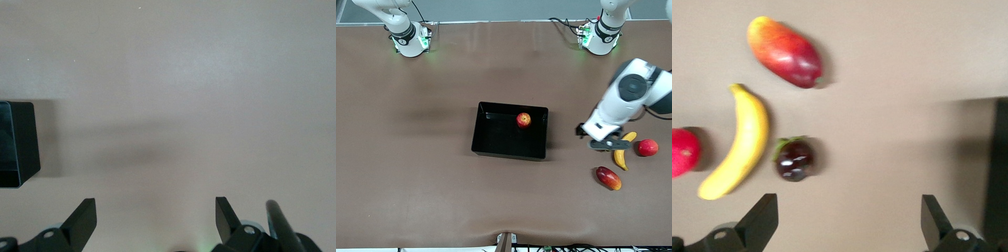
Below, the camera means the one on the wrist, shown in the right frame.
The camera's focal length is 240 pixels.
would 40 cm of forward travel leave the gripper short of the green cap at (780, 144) No
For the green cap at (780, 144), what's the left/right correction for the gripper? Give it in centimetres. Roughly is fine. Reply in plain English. My estimate is 11 cm left.
